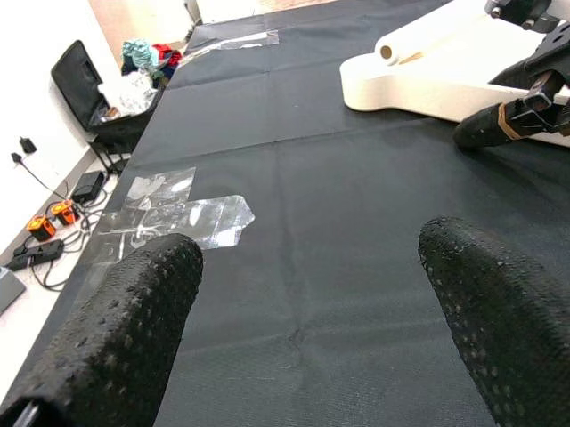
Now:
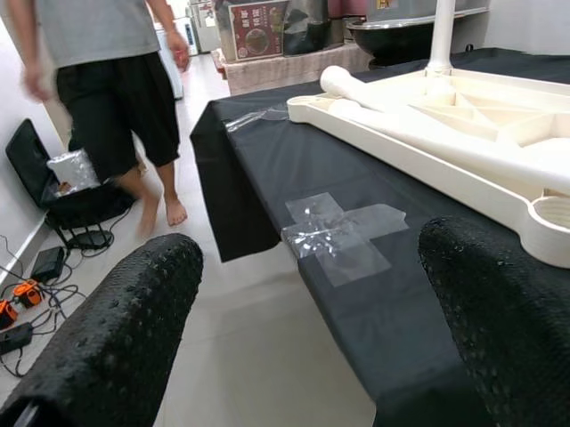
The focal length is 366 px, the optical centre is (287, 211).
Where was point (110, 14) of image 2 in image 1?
out of view
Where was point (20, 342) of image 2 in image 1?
[51, 256]
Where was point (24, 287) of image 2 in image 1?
[60, 207]
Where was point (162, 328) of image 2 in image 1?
on the gripper
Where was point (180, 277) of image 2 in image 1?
on the gripper
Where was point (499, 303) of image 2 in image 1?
on the gripper
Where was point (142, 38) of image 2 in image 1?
out of view
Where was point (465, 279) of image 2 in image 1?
on the gripper
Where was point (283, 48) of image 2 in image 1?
out of view
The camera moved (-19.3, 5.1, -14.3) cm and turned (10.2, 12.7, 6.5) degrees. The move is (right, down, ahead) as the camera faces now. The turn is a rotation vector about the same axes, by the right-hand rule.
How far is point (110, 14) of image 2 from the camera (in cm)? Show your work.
Match in image 1: out of view, so can't triangulate
Depth by eye ≈ 120.0 cm
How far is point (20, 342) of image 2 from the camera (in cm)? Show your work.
Match in image 1: (51, 256)
Lens distortion: small
Without the rotation = (51, 256) rotated by (-10.2, -12.7, -6.5) degrees = (-90, 381)
Shift in x = -90 - 20 = -110 px
Pixels from centre = -90 - 287 = -377 px
Depth = (focal length * move right - pixels from centre * move ahead) / shift = (366 * (-19.3) - (-377) * (-14.3)) / (-110) = (-7063.8 - 5391.1) / (-110) = -12454.9 / (-110) = 113.2 cm
